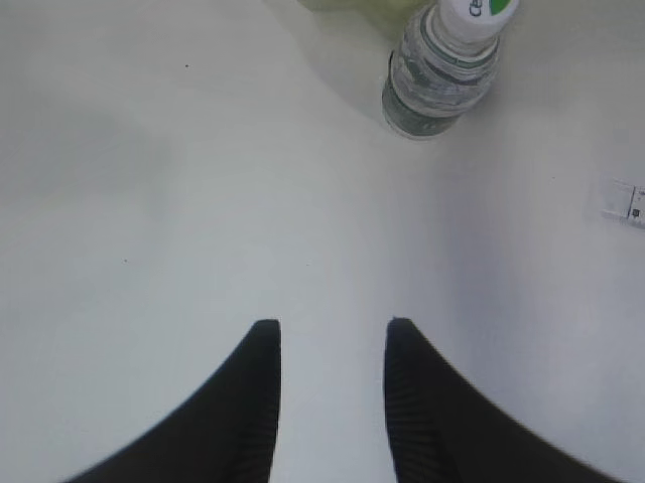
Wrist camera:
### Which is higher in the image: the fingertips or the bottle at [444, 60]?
The bottle at [444, 60].

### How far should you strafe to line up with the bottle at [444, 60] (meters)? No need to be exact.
0.06 m to the right.

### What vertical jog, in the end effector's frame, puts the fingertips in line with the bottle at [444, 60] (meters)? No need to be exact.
0.06 m up.

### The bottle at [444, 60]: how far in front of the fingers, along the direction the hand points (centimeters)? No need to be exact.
17 cm.

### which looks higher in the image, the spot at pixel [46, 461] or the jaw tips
The jaw tips.

